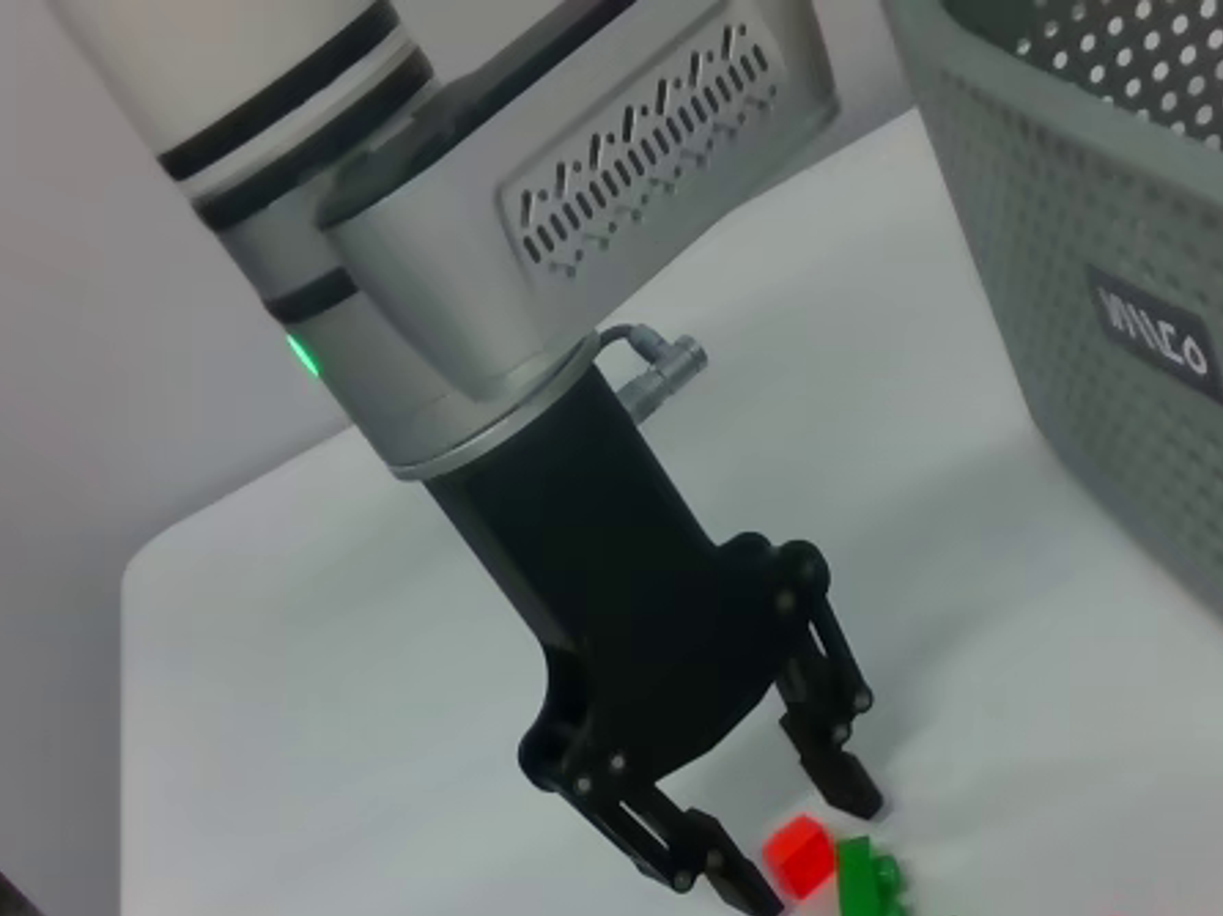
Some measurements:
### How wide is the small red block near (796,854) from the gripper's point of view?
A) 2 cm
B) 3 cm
A)

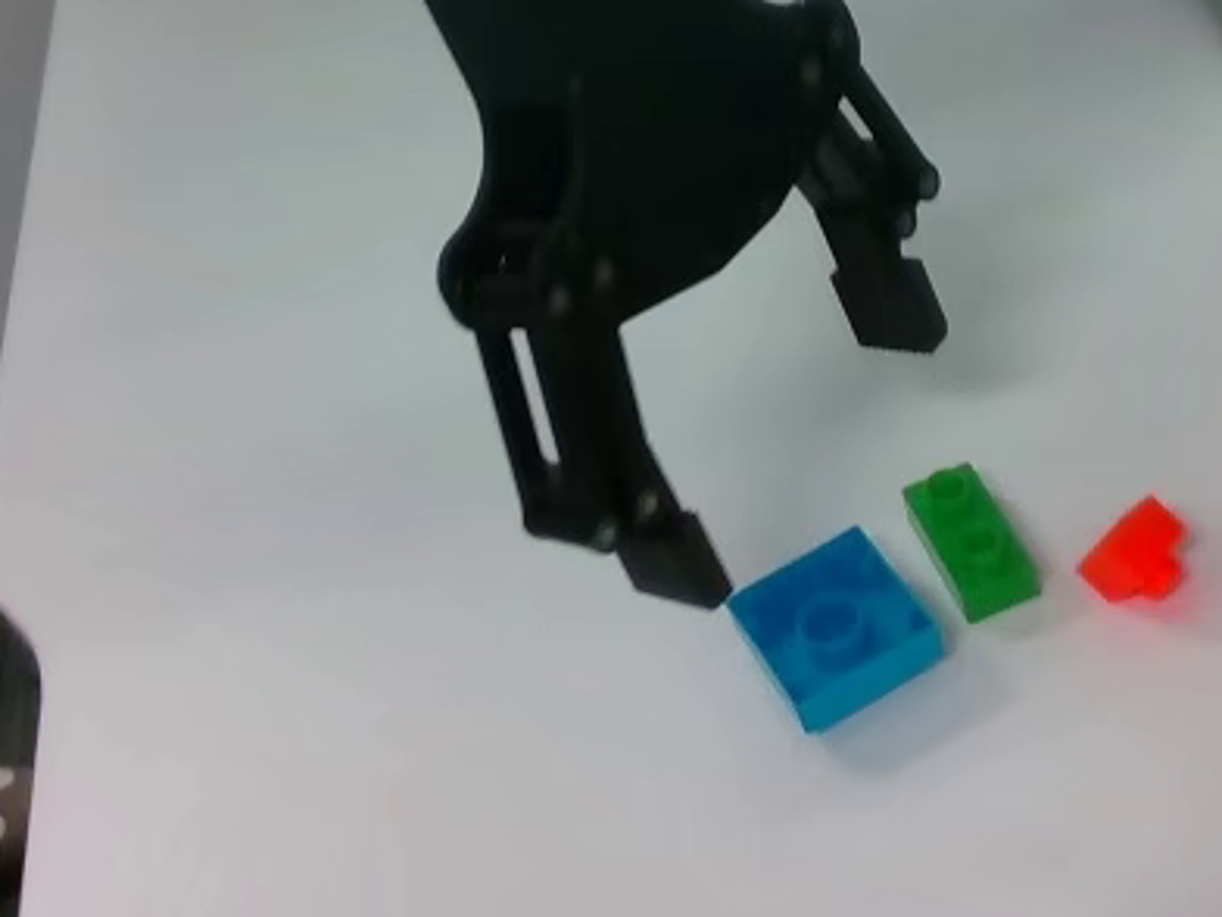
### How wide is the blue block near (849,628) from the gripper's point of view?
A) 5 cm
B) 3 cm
B)

